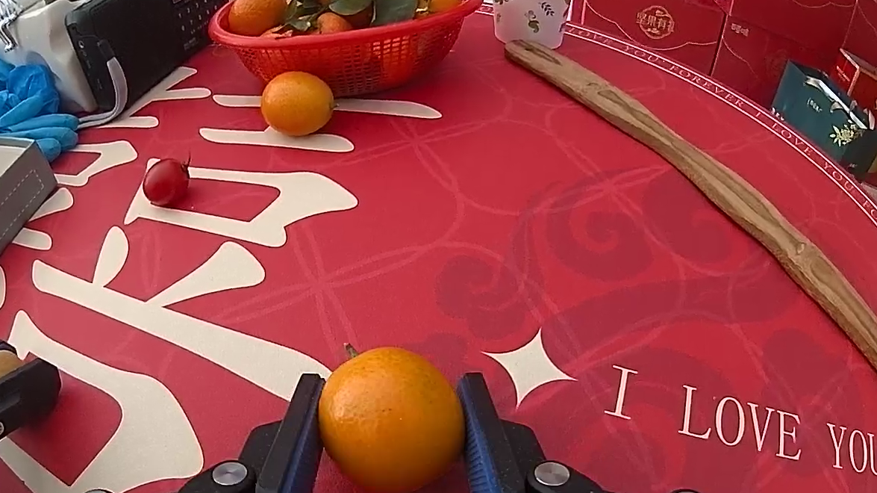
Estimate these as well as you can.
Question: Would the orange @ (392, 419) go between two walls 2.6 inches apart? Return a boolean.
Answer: true

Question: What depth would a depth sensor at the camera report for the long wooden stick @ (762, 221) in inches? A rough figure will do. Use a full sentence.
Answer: The long wooden stick @ (762, 221) lies at roughly 6 inches from the camera.

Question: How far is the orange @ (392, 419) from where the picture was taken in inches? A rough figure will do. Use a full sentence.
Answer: The range from the camera to the orange @ (392, 419) is 4 inches.

